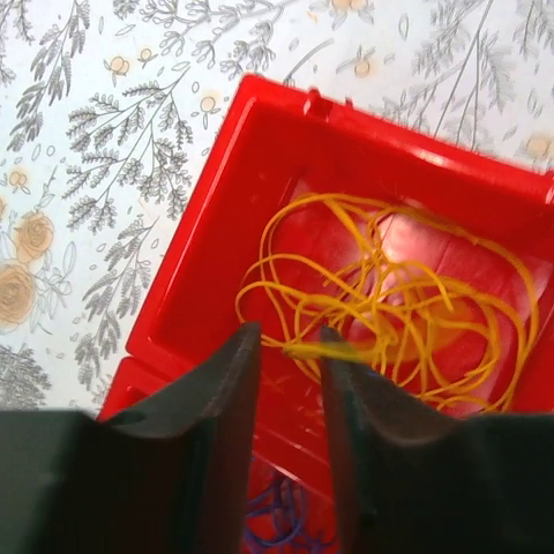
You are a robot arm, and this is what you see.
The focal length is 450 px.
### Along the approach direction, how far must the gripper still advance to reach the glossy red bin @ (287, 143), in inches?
3.3 inches

